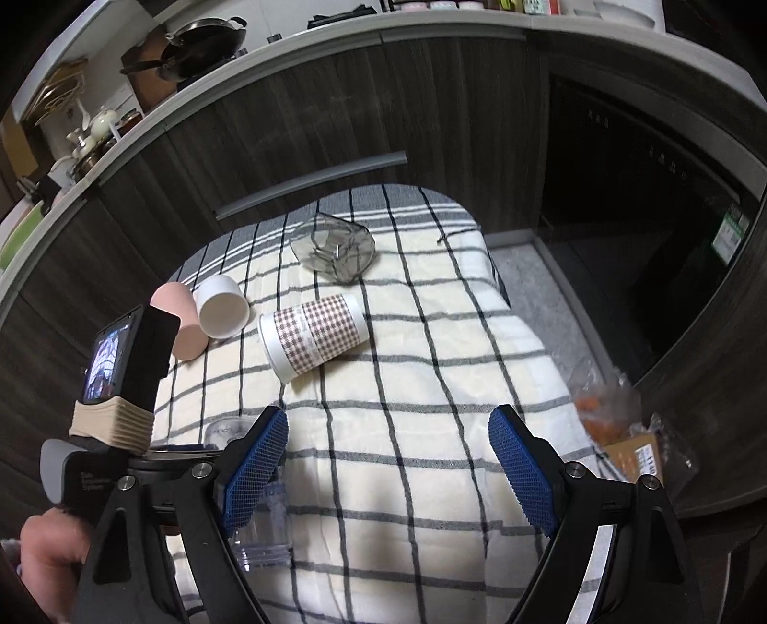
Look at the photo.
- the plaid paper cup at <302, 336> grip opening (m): 0.057
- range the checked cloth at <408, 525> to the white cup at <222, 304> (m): 0.306
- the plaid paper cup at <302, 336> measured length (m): 0.093
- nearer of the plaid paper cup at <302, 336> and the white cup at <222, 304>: plaid paper cup
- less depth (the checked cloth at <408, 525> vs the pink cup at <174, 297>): checked cloth
